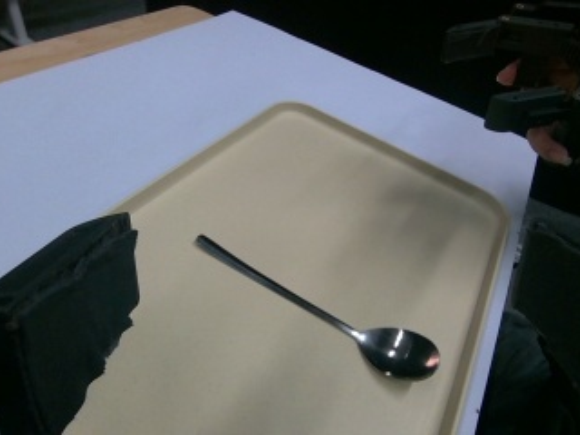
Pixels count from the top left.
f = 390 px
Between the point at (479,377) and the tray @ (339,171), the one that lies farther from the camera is the tray @ (339,171).
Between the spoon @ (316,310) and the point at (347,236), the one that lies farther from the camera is the point at (347,236).
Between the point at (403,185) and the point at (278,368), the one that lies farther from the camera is the point at (403,185).
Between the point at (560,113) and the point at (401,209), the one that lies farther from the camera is the point at (401,209).
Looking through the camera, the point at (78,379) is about 6.7 centimeters away.
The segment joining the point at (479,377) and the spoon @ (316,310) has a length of 11.5 centimeters.
